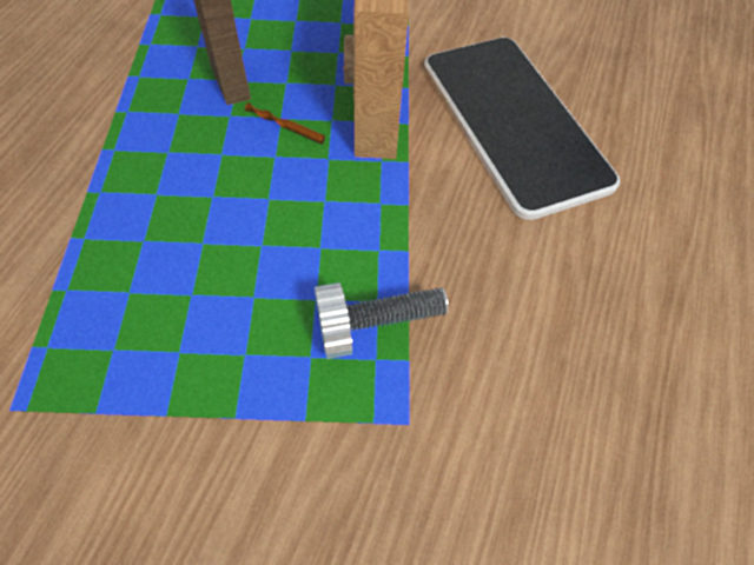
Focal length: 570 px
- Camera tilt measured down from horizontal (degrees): 60
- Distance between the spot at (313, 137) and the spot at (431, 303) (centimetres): 15
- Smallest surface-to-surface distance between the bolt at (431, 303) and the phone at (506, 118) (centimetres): 9
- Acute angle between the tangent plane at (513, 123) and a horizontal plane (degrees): 0
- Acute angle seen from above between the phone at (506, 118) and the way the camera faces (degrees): 25
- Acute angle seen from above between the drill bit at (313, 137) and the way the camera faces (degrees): 64
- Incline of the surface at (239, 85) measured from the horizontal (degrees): 90
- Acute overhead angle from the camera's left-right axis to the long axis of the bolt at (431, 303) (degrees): 12
